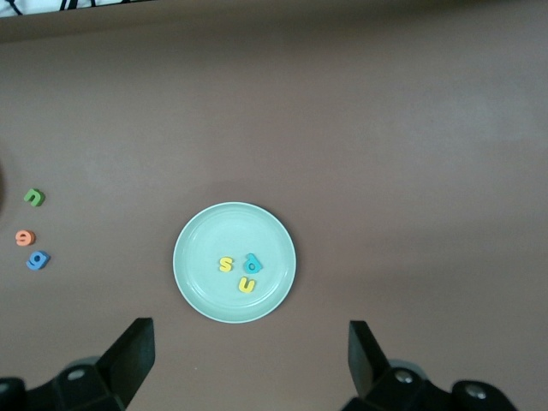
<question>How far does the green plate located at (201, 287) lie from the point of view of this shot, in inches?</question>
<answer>21.9 inches</answer>
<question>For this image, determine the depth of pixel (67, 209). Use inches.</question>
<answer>21.9 inches</answer>
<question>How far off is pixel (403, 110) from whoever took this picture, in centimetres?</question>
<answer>54.7 centimetres</answer>
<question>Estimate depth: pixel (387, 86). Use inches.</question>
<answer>21.4 inches</answer>
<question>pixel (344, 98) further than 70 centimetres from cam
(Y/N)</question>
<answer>N</answer>
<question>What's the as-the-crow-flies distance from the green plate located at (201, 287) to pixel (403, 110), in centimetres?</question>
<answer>44.7 centimetres</answer>
